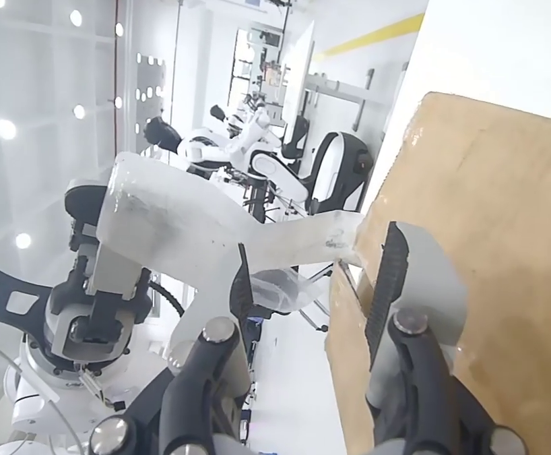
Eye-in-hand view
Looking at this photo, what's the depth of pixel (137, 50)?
Around 6.68 m.
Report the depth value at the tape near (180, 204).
Around 0.15 m.
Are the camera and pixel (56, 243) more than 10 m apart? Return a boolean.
False
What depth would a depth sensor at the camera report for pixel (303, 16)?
Around 6.13 m.
